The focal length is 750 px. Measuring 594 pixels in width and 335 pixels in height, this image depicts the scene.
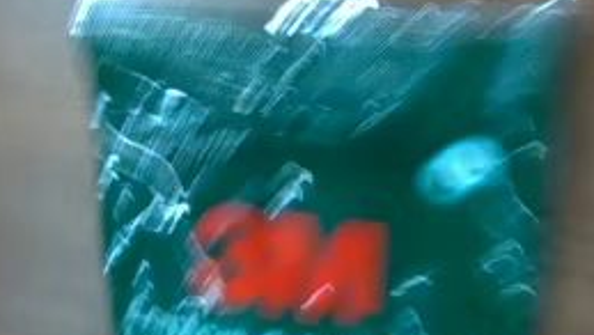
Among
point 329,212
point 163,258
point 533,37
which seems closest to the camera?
point 533,37

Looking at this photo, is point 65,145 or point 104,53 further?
point 65,145

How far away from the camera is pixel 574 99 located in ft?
0.668

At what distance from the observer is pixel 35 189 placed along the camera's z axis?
0.885ft

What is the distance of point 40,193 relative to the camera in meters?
0.269

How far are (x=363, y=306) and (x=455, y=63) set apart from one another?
0.248 ft

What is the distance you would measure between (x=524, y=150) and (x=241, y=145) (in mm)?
80

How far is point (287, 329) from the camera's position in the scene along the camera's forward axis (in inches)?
9.14

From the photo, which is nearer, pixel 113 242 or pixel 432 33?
pixel 432 33

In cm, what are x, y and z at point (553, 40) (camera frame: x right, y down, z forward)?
(6.7, -3.3, 20.0)

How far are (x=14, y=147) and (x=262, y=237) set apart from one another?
0.348 ft

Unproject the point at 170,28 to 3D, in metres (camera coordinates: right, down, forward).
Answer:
(-0.040, -0.043, 0.230)

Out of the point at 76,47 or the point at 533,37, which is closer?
the point at 533,37

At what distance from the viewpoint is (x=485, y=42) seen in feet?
0.653

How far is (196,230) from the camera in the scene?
0.235 meters

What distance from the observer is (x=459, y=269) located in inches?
8.37

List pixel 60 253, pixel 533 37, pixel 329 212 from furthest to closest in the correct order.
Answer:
pixel 60 253 > pixel 329 212 > pixel 533 37

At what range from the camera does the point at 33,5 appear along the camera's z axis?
0.829 ft

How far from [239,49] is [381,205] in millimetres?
62

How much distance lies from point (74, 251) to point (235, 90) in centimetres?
9.6

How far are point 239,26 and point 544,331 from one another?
0.413 ft

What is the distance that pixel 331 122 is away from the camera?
0.704ft

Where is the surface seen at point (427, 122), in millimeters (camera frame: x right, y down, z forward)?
(35, -12, 206)
